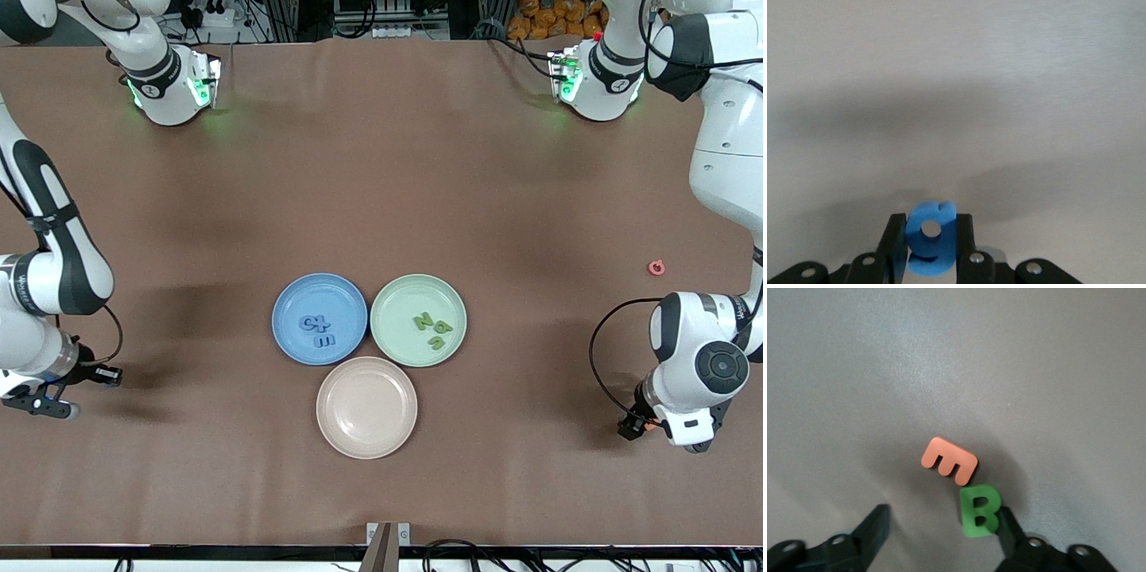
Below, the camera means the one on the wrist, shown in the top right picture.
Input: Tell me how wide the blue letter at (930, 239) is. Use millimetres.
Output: Something like 22 millimetres.
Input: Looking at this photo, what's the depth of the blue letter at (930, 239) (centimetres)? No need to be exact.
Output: 14 centimetres or so.
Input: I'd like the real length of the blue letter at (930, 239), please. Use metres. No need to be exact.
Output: It comes to about 0.03 metres.
